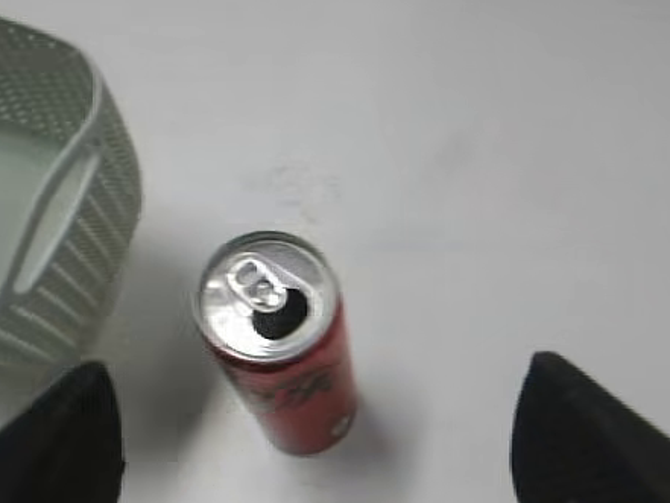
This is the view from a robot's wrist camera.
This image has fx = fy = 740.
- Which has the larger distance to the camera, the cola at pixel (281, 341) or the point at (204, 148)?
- The point at (204, 148) sits farther back.
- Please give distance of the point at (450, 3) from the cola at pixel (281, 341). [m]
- It comes to 0.350m.
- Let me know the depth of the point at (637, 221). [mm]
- 434mm from the camera.
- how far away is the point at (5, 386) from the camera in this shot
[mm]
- I'd say 409mm.
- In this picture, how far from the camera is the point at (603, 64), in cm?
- I'd estimate 49.4cm.
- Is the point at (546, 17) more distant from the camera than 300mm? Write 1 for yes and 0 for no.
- 1
